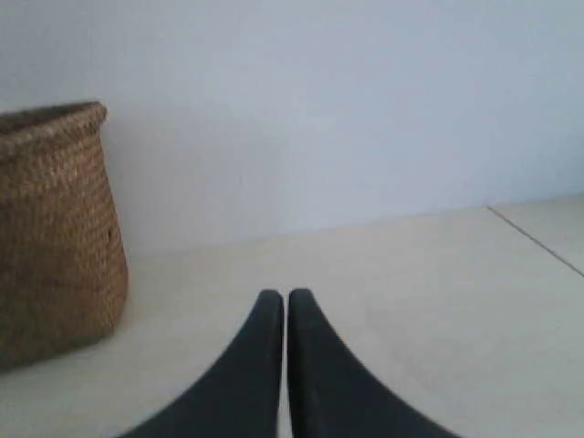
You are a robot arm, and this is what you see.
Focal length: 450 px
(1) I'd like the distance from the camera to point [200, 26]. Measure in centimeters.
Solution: about 56.4cm
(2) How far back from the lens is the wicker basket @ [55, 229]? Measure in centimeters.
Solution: about 45.1cm
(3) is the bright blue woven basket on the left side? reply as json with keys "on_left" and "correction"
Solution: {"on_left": true, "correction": "the basket is brown, not bright blue"}
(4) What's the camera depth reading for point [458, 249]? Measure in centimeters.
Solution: about 60.0cm
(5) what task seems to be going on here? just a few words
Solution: unclear, nothing is being held
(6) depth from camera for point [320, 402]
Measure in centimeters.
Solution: about 6.7cm
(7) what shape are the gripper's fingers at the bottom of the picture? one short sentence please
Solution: they look like two dark wedges that taper to narrow tips.
